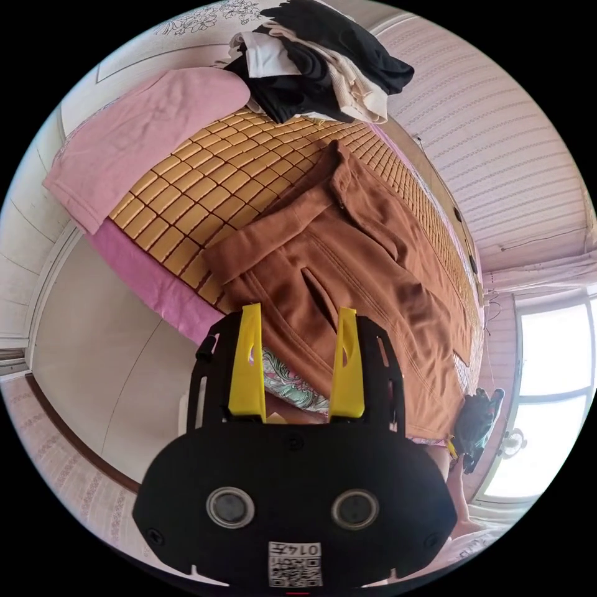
Query: Which is more close to camera, the spot at pixel column 426, row 252 or the spot at pixel column 181, row 193?
Result: The spot at pixel column 181, row 193
Query: Which is more close to camera, the spot at pixel column 410, row 405 or the spot at pixel column 160, row 229?
Result: The spot at pixel column 160, row 229
Query: Which is more close to camera, the spot at pixel column 226, row 364 or the spot at pixel column 441, row 220?
Result: The spot at pixel column 226, row 364
Query: In the actual world, the spot at pixel column 426, row 252 is how far from the spot at pixel column 441, row 220 (mm)? A rough figure will do.
Result: 453mm
Query: How far off is the spot at pixel column 181, row 193 from the spot at pixel column 226, row 364 (mm)? A rough figure will do.
Result: 213mm
Query: Tell me if the spot at pixel column 257, row 232 is beyond 100mm from the camera. Yes or no?
Result: Yes
Query: What's the length of the vector from the spot at pixel column 410, row 405 to the spot at pixel column 160, row 229 (mm)? A rough figure will do.
Result: 534mm
